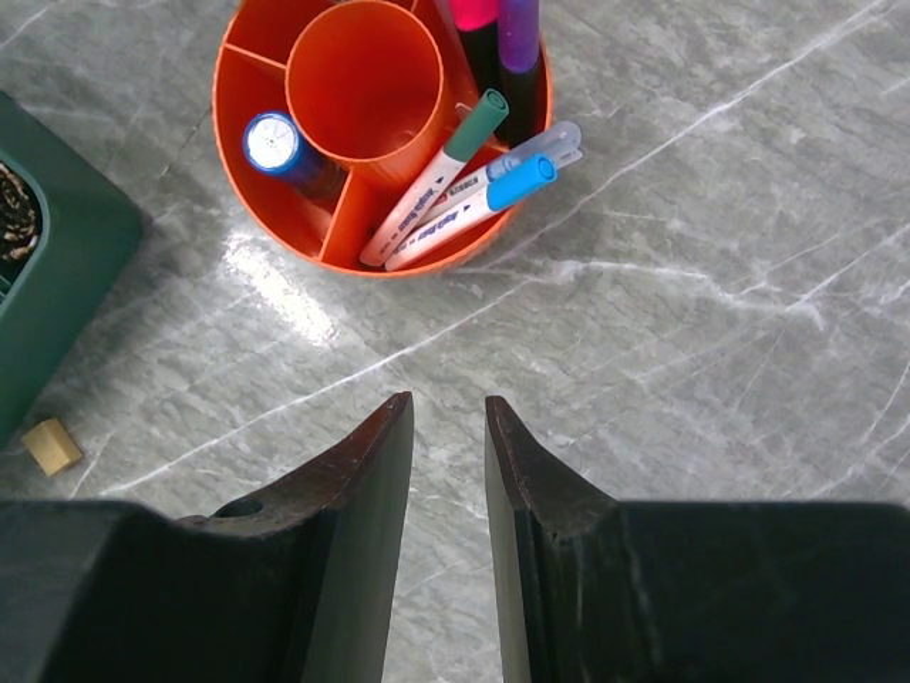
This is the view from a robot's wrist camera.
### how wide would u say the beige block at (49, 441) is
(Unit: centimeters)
2.5 centimeters

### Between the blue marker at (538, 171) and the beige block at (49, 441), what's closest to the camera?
the blue marker

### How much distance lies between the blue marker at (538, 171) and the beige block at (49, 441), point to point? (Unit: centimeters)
37.4 centimeters

